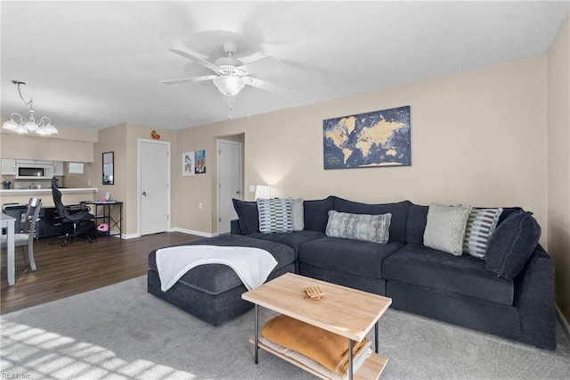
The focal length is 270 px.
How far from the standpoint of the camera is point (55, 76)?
3.08 metres

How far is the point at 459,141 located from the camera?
9.92 ft

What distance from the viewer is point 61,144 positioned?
6109 millimetres

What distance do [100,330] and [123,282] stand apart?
1093mm

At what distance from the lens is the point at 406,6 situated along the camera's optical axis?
1.89 meters

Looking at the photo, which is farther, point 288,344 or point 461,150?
point 461,150

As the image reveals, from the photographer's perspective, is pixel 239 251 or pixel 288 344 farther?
pixel 239 251

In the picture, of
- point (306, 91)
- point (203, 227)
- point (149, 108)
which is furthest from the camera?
point (203, 227)

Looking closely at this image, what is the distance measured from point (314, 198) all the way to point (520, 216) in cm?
254

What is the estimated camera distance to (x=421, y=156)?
10.7ft

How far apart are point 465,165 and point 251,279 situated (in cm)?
257

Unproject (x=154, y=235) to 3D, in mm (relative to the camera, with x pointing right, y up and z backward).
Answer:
(-2815, -971, -5914)

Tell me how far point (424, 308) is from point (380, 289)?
37 centimetres

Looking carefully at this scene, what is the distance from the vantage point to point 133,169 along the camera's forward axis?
5629mm

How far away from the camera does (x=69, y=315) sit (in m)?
2.34

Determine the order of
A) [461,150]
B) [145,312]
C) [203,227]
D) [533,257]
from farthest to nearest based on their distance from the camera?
1. [203,227]
2. [461,150]
3. [145,312]
4. [533,257]

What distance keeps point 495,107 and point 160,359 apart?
145 inches

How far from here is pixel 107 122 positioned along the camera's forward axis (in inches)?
217

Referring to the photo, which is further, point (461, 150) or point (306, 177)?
point (306, 177)

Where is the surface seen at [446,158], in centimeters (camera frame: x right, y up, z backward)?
(183, 36, -311)

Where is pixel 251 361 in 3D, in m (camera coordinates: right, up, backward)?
(-0.21, -1.09, -1.74)

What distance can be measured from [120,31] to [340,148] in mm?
2772

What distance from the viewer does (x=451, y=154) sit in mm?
3072
